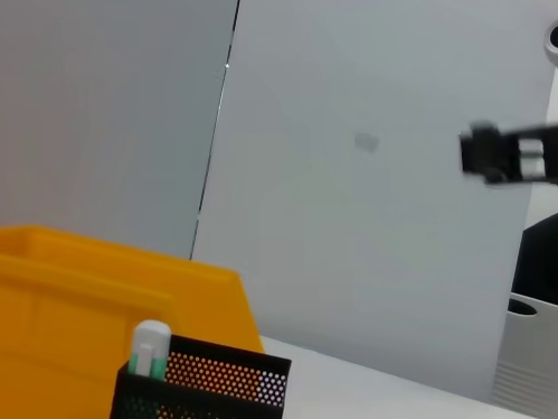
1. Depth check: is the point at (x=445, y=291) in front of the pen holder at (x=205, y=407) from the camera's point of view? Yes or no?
no
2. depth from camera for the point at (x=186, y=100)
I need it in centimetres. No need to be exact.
82 centimetres
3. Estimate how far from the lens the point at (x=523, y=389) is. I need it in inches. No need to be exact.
63 inches
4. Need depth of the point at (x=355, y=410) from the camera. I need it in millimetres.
633 millimetres
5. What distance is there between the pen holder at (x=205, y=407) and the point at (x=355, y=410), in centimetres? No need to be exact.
38 centimetres
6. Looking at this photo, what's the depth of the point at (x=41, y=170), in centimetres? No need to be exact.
61 centimetres
